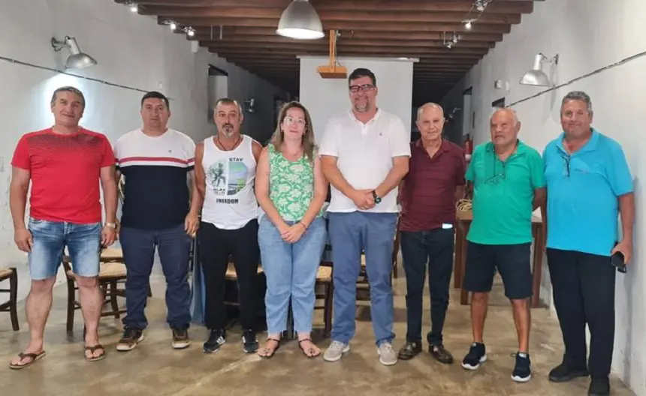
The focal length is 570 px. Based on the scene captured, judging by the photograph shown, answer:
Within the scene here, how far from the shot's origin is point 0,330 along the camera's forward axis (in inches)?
150

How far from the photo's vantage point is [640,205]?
2.94 metres

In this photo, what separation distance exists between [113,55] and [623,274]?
5.19 metres

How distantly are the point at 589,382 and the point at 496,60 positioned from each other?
5525mm

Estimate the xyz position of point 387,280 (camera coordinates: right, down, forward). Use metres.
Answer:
(0.37, 0.48, 3.28)

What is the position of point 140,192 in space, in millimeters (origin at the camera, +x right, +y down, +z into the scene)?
(-1065, -33, 3312)

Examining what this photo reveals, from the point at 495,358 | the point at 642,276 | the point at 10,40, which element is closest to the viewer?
the point at 642,276

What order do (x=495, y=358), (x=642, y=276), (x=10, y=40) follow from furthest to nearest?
(x=10, y=40), (x=495, y=358), (x=642, y=276)

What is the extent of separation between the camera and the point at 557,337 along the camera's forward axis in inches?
153

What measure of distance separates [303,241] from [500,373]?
1336 mm

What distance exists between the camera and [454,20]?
6.42 meters

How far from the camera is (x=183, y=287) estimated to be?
3506mm

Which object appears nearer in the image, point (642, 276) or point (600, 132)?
point (642, 276)

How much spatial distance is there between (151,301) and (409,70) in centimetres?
556

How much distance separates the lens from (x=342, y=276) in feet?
10.8

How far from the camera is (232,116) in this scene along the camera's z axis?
3311 mm

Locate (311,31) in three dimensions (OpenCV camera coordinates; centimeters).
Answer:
(-10, -145, 496)

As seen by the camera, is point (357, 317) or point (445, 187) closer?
point (445, 187)

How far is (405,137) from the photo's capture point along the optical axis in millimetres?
3195

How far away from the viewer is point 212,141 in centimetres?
340

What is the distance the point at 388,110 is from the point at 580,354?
589cm

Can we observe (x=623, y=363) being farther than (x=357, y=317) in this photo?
No

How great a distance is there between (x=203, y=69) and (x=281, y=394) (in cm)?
713
